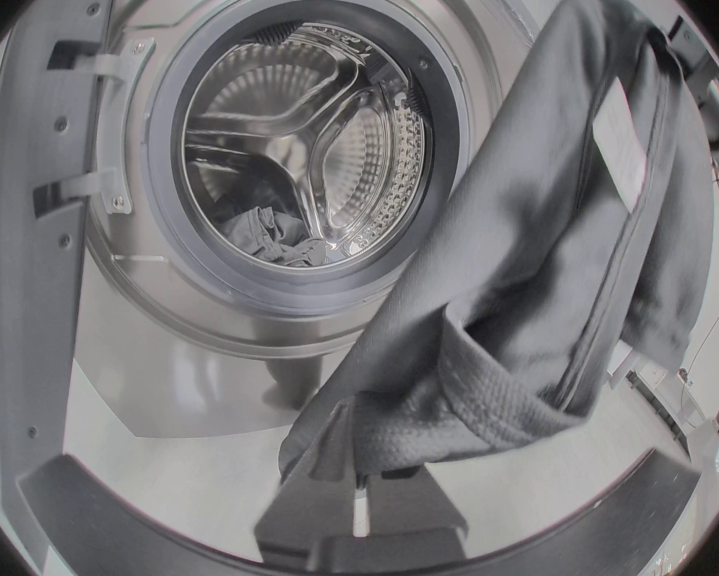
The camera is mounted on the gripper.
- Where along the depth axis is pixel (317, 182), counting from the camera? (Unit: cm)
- about 42.5 centimetres
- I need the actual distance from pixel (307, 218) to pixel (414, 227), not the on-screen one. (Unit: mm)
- about 267 millimetres
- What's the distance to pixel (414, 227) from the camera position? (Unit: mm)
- about 286 millimetres
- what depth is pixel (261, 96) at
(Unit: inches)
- about 11.4 inches
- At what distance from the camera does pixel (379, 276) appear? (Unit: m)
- about 0.269 metres
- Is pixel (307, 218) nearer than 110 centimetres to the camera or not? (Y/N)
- Y
